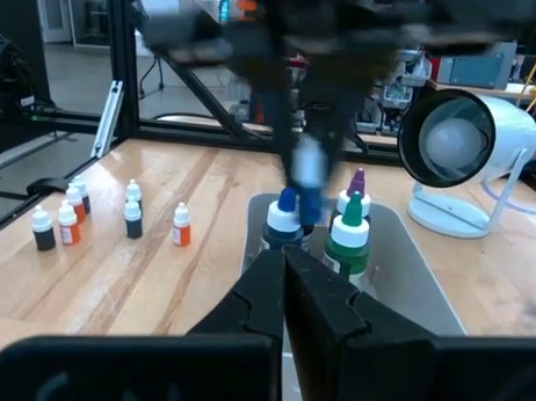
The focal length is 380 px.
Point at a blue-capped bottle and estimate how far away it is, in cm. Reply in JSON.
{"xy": [283, 231], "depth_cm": 29.9}
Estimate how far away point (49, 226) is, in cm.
39.0
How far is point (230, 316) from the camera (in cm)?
6.4
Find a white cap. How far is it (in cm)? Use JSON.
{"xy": [41, 217], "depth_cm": 38.2}
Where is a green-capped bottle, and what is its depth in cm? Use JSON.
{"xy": [348, 248], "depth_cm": 28.9}
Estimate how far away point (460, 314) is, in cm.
34.6
